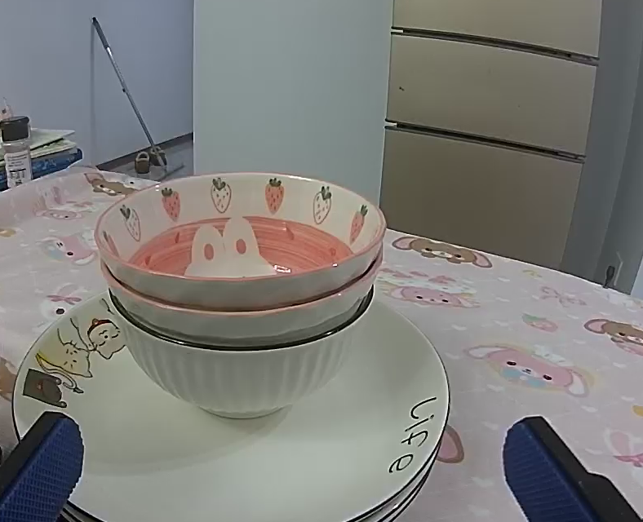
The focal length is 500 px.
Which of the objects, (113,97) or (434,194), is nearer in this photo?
(434,194)

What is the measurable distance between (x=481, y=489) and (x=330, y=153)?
1775 mm

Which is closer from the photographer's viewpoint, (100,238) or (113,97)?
(100,238)

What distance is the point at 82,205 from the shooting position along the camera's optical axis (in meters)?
0.549

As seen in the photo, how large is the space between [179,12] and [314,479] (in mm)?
3967

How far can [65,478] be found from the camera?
9.1 cm

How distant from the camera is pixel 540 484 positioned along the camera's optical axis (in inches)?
3.56

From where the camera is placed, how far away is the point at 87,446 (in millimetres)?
197

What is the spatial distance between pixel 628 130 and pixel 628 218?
335 mm

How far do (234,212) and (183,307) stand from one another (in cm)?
10.9

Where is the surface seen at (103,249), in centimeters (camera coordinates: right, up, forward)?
(-8.3, 0.5, 18.0)

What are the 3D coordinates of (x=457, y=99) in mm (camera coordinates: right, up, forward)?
(342, 401, 1177)

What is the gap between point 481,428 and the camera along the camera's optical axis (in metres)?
0.266

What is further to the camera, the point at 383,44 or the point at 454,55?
the point at 383,44

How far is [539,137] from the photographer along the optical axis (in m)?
1.136

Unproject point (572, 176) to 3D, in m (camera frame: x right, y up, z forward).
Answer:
(0.634, 0.213, 1.140)

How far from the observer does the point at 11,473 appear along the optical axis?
0.075 meters

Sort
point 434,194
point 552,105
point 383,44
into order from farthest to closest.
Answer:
point 383,44
point 434,194
point 552,105

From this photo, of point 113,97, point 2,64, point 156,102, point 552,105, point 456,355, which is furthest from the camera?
point 156,102

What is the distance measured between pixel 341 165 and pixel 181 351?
5.909 ft

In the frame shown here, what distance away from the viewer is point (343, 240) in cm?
24.3

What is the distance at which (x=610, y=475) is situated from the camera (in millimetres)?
230

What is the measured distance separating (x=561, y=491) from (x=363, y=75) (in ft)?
5.972
